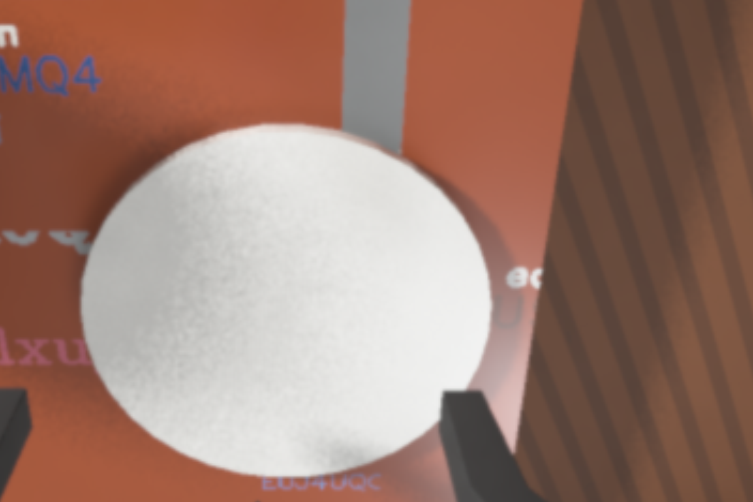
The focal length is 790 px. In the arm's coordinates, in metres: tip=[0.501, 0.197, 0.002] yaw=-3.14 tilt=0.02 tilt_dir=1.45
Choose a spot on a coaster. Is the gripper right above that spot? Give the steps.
Coaster: at (285, 300)
Going straight down, the gripper lands at: (243, 318)
Gap right in the picture: about 0.009 m
Gap up in the picture: about 0.005 m
Picture right, in the arm's axes = (cos(yaw), sin(yaw)) = (cos(-3.14), sin(-3.14)) = (-1.000, -0.002)
Picture up, in the arm's axes = (-sin(yaw), cos(yaw)) = (0.002, -1.000)
Move = gap right * picture right + gap up * picture up = 0.009 * (-1.000, -0.002) + 0.005 * (0.002, -1.000) = (-0.009, -0.005) m
Goal = tip + move = (0.501, 0.197) + (-0.009, -0.005) = (0.492, 0.192) m
Distance to move = sqrt((-0.009)^2 + (-0.005)^2) = 0.010 m
Lined up (within 0.02 m)? 0.010 < 0.02, so yes
